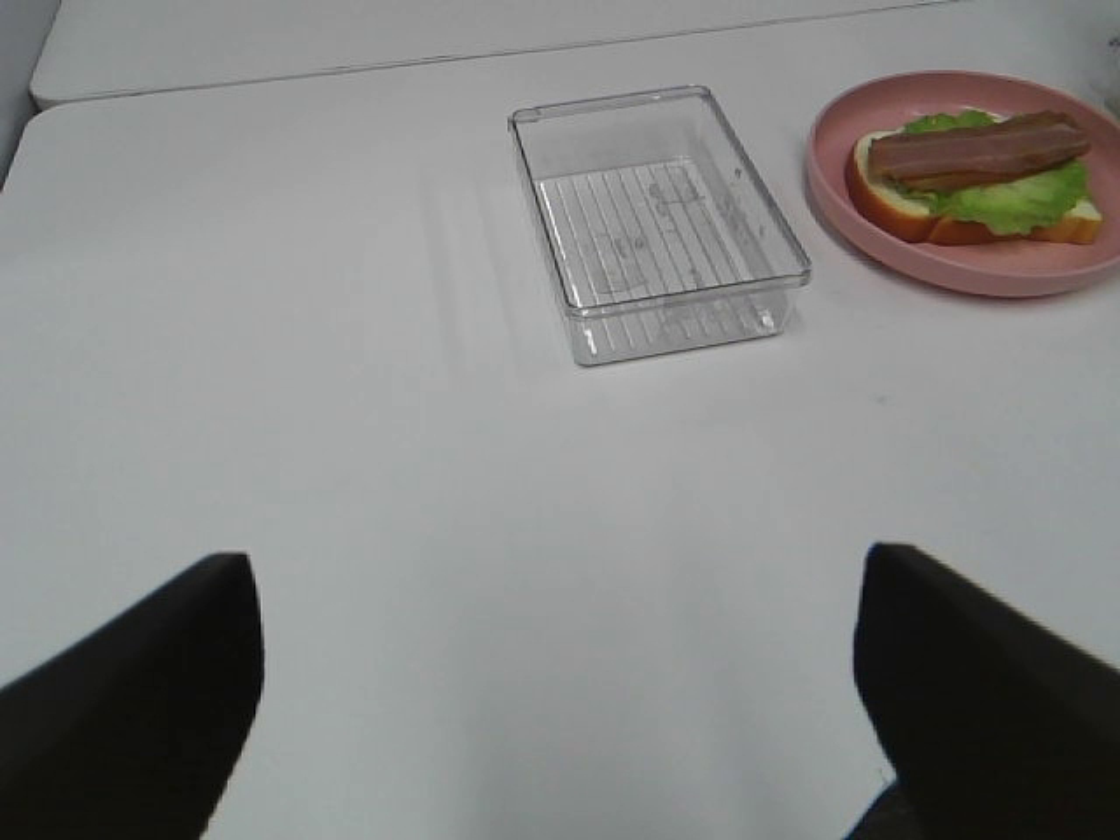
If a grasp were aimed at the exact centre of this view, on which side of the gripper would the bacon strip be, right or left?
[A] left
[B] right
B
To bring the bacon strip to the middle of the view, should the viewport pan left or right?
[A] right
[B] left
A
